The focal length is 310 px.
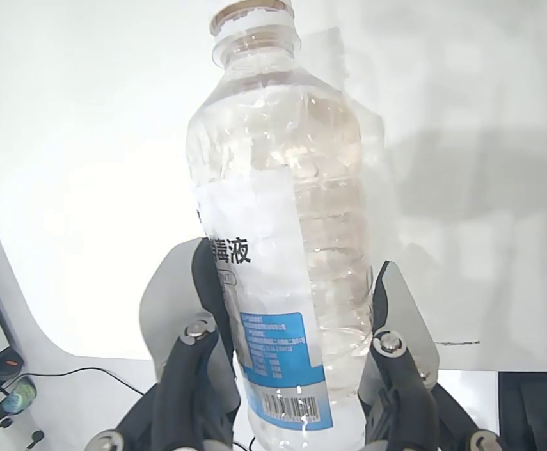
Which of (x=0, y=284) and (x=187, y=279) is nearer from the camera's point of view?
(x=187, y=279)

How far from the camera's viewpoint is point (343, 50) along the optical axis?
0.155 m

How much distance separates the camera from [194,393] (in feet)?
0.236

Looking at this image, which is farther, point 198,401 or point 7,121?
point 7,121

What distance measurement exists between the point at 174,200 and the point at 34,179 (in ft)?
0.451

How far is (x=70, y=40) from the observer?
0.219 meters

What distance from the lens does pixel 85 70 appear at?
21.9cm

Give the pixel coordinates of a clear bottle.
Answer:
(277,172)

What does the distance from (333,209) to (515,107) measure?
0.103 metres

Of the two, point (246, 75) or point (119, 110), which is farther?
point (119, 110)

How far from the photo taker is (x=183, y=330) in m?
0.089

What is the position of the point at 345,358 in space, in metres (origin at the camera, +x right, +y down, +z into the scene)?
(0.026, 0.047, 0.103)

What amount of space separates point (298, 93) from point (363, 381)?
90 mm

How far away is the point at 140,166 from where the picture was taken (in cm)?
21.6

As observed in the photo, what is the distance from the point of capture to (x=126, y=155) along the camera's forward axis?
21.9 centimetres

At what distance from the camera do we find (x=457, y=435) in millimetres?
63

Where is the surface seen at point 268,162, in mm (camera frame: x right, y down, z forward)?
(-1, -18, 93)

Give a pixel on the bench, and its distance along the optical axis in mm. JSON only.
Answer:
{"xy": [508, 151], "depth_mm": 131}

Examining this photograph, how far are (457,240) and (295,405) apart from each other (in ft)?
0.358
